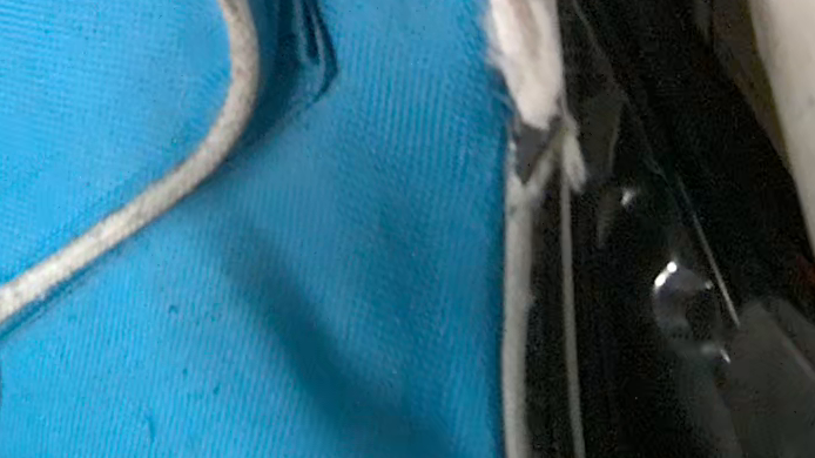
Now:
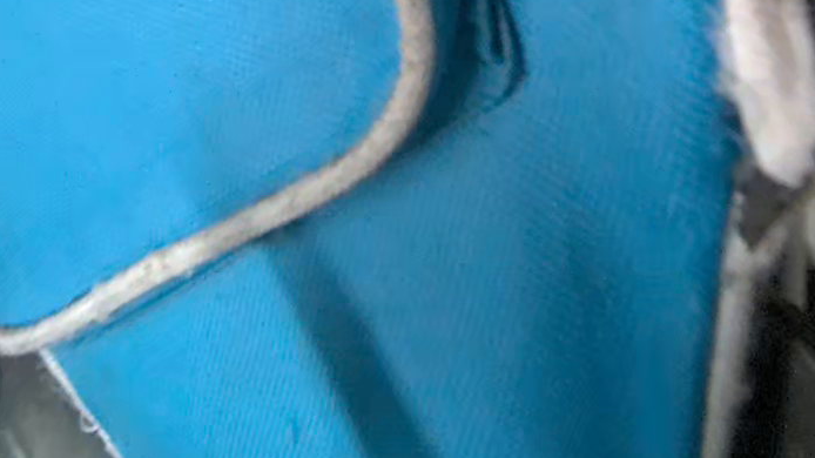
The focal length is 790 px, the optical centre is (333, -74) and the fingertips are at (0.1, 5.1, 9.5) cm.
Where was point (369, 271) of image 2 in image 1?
[213, 264]
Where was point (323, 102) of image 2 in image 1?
[163, 116]
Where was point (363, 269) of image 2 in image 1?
[208, 263]
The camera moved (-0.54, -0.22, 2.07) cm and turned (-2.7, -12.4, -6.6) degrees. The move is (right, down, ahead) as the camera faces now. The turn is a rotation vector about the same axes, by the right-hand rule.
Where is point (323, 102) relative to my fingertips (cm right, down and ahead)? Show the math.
In image 1: (163, 116)
Lens distortion: small
Corrected for the turn = (163, 116) rotated by (2.7, 12.4, 6.6) degrees = (319, 62)
Disparity in y = 62 - 102 = -40 px
Pixels from centre = 62 - (-74) = 136 px
Depth = (focal length * move down - pixels from centre * move ahead) / disparity = (790 * (-0.22) - 136 * 2.07) / (-40) = (-173.8 - 281.52) / (-40) = -455.32 / (-40) = 11.4 cm
Right of the camera = (x - centre x) * depth / focal length = (323 - 333) * 11.4 / 790 = -0.1 cm
Down from the camera = (y - centre y) * depth / focal length = (102 - (-74)) * 11.4 / 790 = 2.5 cm
From the fingertips = (right, down, depth) - fingertips = (-0.1, 2.5, 11.4) - (0.1, 5.1, 9.5) = (-0.2, -2.6, 1.9) cm
Between the fingers? no
